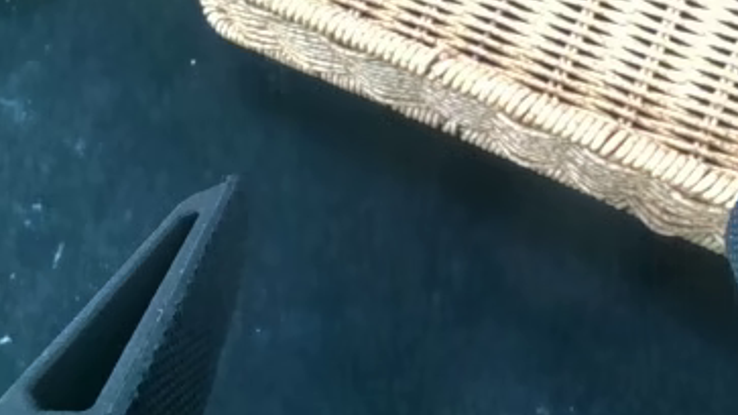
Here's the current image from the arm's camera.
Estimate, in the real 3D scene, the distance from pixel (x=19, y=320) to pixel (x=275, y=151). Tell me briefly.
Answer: 12.9 cm
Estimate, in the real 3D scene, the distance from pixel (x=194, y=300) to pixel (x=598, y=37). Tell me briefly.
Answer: 19.9 cm
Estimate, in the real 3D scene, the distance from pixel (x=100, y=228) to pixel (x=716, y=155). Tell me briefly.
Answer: 24.5 cm
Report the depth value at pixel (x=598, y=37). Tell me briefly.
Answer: Approximately 24.5 cm.
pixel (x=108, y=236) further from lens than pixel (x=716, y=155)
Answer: yes
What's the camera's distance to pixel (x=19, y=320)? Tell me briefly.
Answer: 28.8 cm or so.
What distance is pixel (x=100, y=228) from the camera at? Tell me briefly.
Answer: Close to 28.8 cm.
